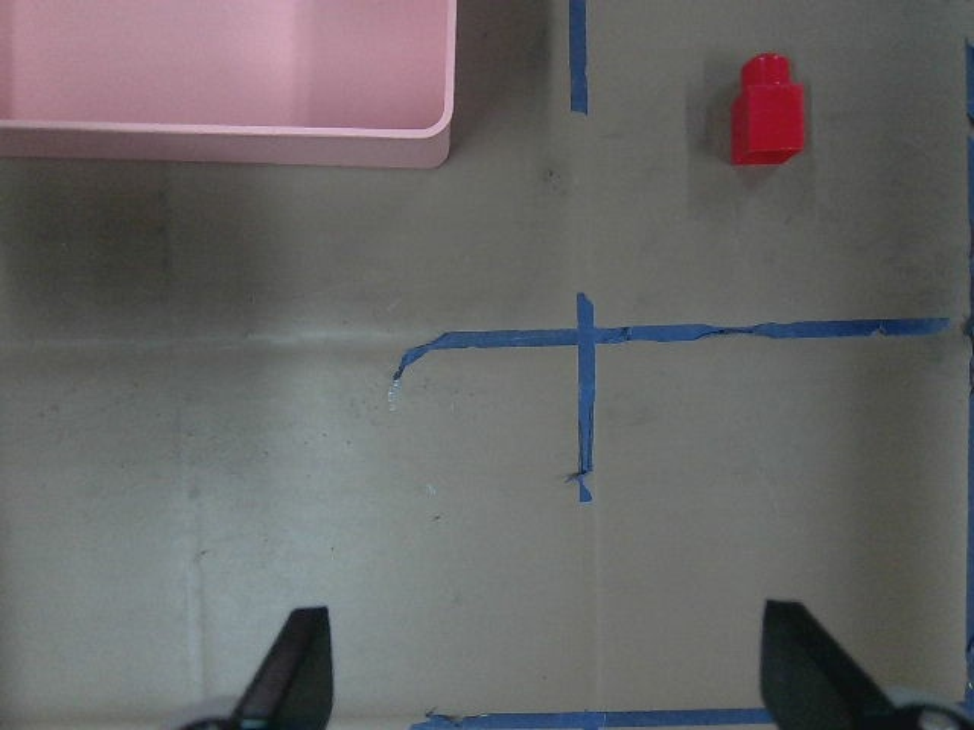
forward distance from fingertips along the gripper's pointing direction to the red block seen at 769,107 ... 0.251 m
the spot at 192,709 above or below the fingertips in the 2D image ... below
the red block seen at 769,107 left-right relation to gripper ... right
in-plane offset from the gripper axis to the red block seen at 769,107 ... right 0.141 m, up 0.174 m
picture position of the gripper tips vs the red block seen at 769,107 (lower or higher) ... lower
